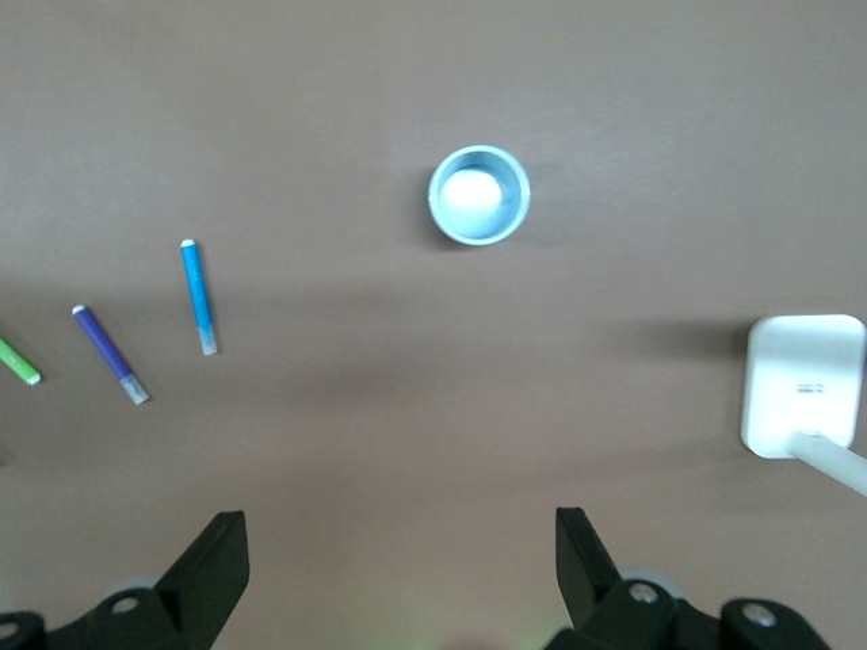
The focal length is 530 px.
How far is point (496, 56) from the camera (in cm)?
54.6
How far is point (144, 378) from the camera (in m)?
0.630
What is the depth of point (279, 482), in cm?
65.3
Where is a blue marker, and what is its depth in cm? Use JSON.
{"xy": [198, 295], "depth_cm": 59.6}
